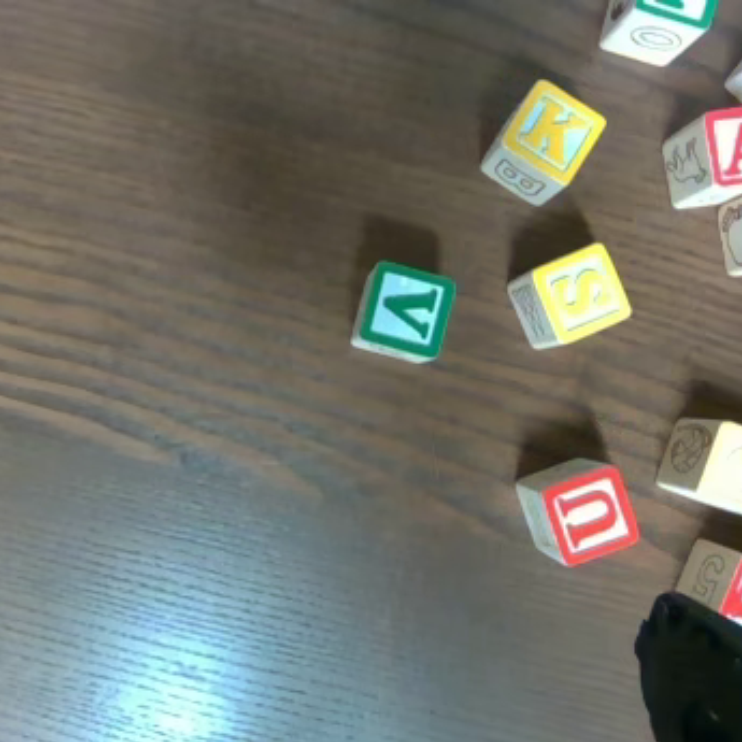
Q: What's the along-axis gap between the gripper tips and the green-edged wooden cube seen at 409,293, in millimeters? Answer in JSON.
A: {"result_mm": 176}
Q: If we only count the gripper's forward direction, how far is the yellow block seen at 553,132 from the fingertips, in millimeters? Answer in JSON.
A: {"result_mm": 206}
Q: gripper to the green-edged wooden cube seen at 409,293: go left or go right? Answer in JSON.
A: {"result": "right"}
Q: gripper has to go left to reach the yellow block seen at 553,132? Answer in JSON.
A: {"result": false}
